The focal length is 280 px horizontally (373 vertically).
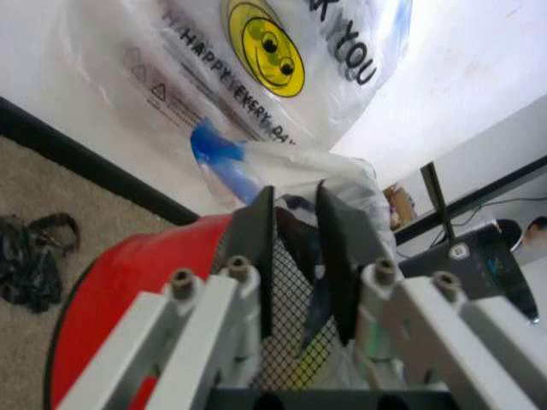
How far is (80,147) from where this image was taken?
450mm

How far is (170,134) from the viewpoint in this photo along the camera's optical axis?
15.10 inches

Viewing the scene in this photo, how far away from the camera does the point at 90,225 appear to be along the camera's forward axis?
1.552 feet

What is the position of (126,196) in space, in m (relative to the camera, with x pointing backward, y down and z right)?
(-0.546, -0.014, -0.289)

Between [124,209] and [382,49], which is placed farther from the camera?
[124,209]

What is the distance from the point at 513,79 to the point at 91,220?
818 millimetres

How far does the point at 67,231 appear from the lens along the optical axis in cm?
43.6

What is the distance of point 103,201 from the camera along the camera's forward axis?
0.509 meters

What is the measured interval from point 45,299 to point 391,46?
21.76 inches

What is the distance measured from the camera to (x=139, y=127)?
1.226 feet

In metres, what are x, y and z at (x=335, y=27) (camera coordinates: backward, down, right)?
(-0.358, -0.174, 0.083)

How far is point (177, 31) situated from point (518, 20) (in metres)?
0.536

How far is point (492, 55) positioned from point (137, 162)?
0.653m

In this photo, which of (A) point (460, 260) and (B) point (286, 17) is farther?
(A) point (460, 260)

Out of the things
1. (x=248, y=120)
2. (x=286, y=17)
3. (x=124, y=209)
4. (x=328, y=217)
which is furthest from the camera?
(x=124, y=209)

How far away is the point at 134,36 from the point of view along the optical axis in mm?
310

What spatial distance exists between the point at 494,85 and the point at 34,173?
0.828 m

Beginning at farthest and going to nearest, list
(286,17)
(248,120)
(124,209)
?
(124,209)
(248,120)
(286,17)

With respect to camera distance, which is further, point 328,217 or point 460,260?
point 460,260

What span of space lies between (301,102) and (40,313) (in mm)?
423

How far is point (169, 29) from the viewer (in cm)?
31.8

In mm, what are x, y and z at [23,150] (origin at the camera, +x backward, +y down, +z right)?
(-419, -63, -380)

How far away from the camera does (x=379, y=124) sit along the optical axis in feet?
1.812
